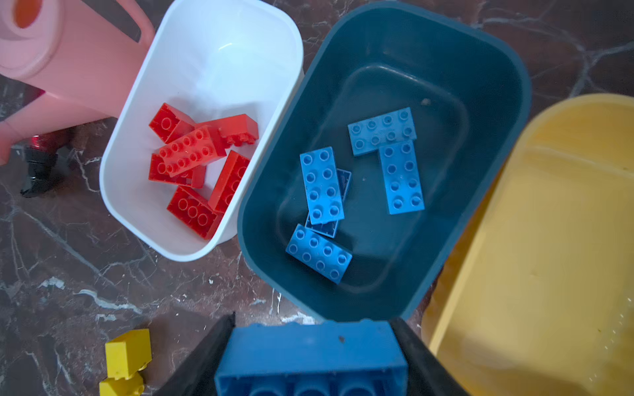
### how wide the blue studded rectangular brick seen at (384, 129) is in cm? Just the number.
2.8

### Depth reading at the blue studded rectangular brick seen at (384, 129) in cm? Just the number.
22.8

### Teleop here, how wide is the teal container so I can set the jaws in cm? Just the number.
16.3

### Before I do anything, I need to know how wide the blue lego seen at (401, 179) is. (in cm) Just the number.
3.2

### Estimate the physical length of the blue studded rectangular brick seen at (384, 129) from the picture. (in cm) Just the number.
6.3

